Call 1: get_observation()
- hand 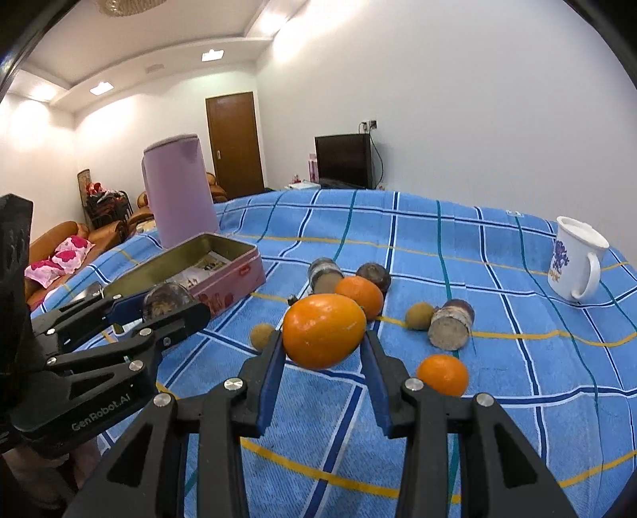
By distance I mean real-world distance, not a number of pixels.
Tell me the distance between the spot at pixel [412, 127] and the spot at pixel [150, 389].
Around 175.8 cm, point to point.
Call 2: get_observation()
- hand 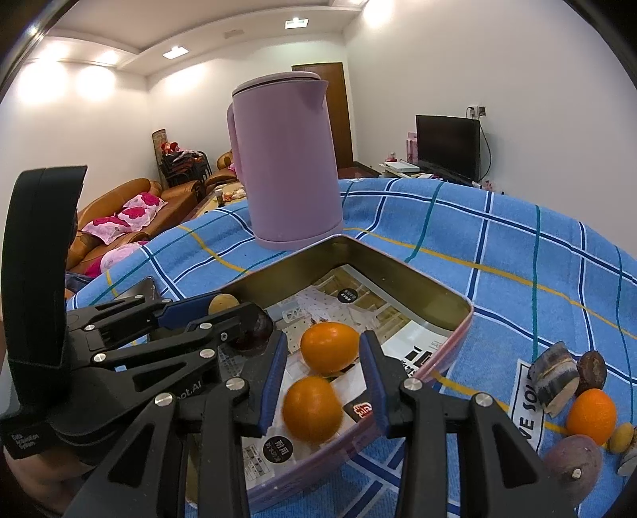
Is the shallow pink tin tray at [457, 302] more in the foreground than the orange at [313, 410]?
Nope.
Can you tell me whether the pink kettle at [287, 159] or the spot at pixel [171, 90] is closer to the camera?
I'd say the pink kettle at [287, 159].
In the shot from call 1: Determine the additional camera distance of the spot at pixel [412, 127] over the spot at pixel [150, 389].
Approximately 125.1 cm.
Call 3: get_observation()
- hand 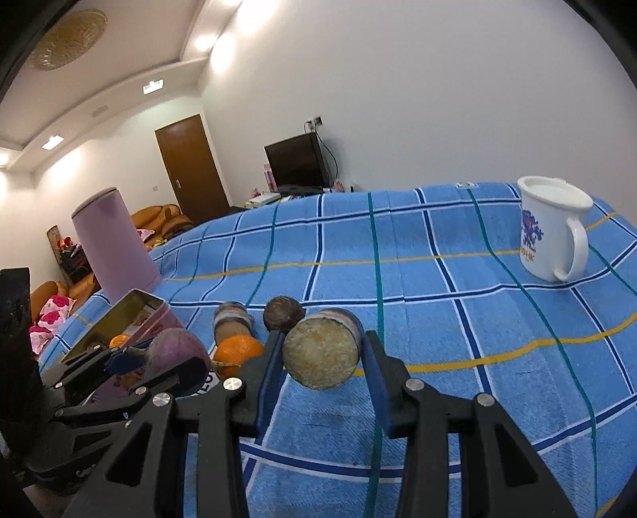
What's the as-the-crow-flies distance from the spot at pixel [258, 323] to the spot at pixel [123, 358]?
I get 14.7 cm.
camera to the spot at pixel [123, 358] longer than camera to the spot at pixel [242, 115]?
Nope.
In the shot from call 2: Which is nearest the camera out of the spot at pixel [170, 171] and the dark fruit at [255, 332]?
The dark fruit at [255, 332].
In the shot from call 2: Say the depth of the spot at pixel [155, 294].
Approximately 25.6 cm.
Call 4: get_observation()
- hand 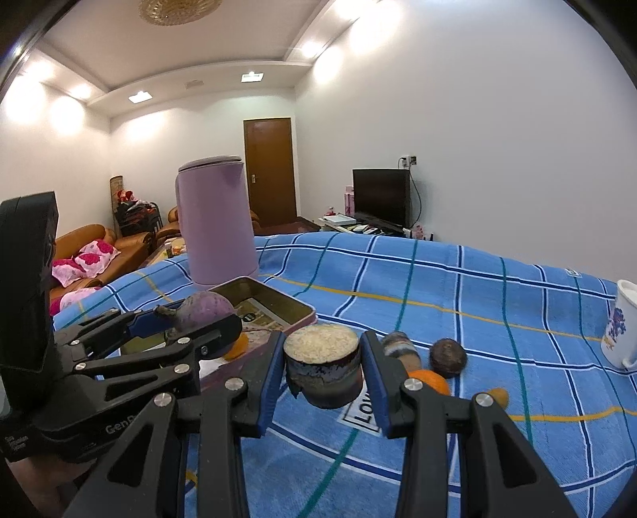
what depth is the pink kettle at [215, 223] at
Depth: 36.8 cm.
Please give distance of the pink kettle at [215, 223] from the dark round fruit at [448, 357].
I'd say 37.5 cm.
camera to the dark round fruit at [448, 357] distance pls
Somewhere near 20.0 cm.
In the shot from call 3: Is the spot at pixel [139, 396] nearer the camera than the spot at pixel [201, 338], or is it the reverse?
The spot at pixel [139, 396], it seems.
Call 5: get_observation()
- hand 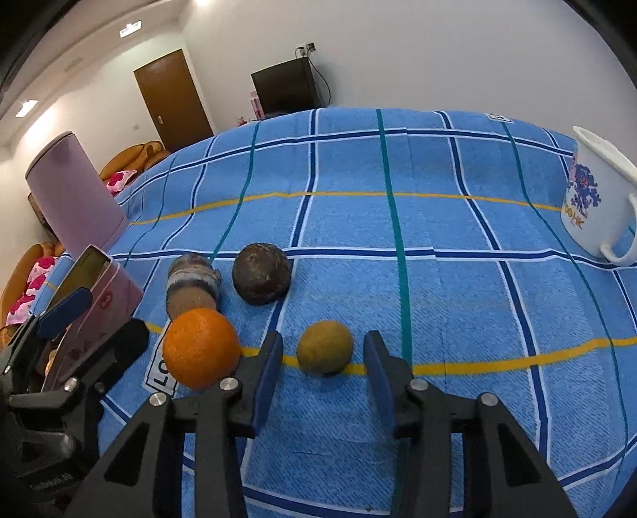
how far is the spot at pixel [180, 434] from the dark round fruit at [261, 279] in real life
Estimated: 10.1 cm.
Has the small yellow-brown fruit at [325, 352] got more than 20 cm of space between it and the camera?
Nope.
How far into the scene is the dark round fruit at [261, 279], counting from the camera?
I'd estimate 14.6 cm.
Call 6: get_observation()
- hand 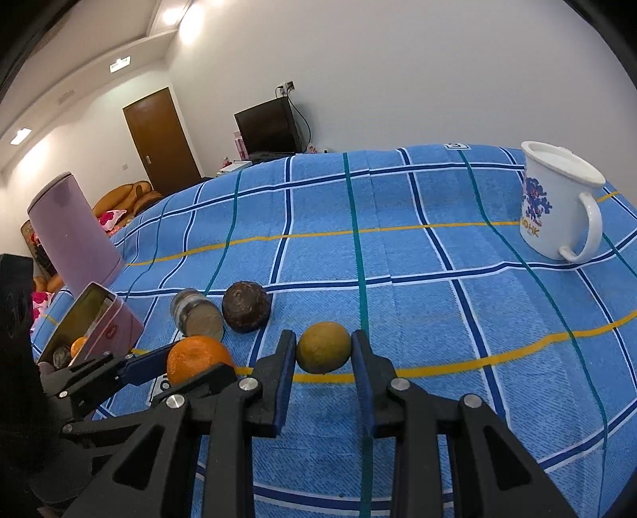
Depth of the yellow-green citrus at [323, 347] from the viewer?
The camera is 10.7 cm from the yellow-green citrus at [323, 347].
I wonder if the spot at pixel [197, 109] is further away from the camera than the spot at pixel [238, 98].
Yep.
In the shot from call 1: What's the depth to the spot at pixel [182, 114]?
About 301.8 cm.
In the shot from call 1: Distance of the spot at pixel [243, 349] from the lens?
It's 21.1 cm away.
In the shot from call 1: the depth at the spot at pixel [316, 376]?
Approximately 18.1 cm.
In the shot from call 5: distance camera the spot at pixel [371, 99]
I'd estimate 116.2 cm.
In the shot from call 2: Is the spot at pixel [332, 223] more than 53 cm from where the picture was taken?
Nope.
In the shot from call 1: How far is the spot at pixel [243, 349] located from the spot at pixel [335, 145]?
Best guess: 207.1 cm.
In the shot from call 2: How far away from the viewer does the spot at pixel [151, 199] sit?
It's 221.0 cm away.
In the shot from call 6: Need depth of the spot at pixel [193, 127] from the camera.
It's 293.3 cm away.
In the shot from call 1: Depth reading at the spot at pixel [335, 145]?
Maybe 190.0 cm.
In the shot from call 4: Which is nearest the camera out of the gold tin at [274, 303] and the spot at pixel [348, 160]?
Should be the gold tin at [274, 303].
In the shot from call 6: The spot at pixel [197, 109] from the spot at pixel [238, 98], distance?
Roughly 127.2 cm.
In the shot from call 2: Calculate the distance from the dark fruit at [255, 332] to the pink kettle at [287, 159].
The distance is about 19.8 cm.
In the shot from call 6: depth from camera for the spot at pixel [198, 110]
The camera is 249.2 cm from the spot at pixel [198, 110].
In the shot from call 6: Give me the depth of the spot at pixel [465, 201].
Roughly 23.7 cm from the viewpoint.
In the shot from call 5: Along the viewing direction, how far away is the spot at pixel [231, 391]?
7.1 cm from the camera.
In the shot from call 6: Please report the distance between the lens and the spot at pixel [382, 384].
The depth is 7.9 cm.
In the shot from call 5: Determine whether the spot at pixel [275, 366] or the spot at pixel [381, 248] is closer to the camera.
The spot at pixel [275, 366] is nearer the lens.
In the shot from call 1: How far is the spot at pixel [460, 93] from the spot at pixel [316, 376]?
Just about 154.4 cm.
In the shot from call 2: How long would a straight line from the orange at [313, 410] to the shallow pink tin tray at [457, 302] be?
About 11.5 cm apart.
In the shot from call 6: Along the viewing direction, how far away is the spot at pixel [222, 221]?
About 30.9 cm from the camera.
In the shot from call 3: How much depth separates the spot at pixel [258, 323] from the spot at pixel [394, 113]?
Looks like 87.4 cm.
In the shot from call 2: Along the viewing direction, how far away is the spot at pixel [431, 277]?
Roughly 16.2 cm.
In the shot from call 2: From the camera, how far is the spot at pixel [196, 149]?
The depth is 344.0 cm.
